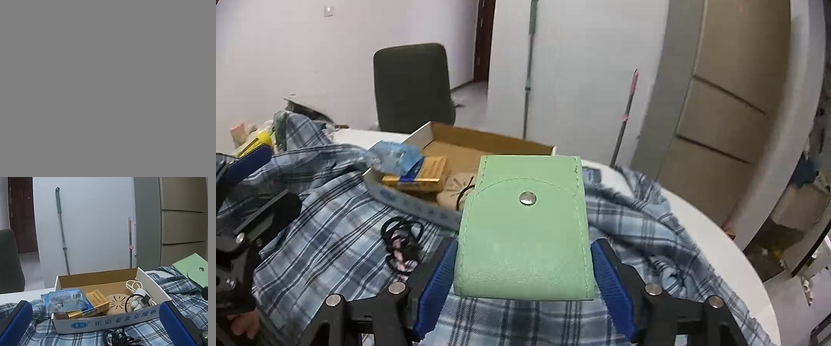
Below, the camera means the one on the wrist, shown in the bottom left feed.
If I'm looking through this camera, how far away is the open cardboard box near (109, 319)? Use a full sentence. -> The estimated depth of the open cardboard box near (109, 319) from the camera is 10.5 inches.
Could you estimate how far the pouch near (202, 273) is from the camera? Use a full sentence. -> The pouch near (202, 273) is at a depth of 7.7 inches.
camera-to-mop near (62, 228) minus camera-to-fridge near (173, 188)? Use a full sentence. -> From the viewpoint, the mop near (62, 228) is farther than the fridge near (173, 188) by approximately 15.0 inches.
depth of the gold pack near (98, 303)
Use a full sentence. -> The gold pack near (98, 303) lies at roughly 11.7 inches from the camera.
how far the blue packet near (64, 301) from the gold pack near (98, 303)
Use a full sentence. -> The blue packet near (64, 301) and the gold pack near (98, 303) are 2.7 inches apart.
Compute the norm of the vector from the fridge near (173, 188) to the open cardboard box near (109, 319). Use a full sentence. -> The 3D distance between the fridge near (173, 188) and the open cardboard box near (109, 319) comes to 40.8 inches.
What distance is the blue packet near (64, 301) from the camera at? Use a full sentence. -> Seen from the camera, the blue packet near (64, 301) lies at a depth of 10.6 inches.
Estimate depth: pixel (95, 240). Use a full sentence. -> The z-distance from the camera to pixel (95, 240) is 56.3 inches.
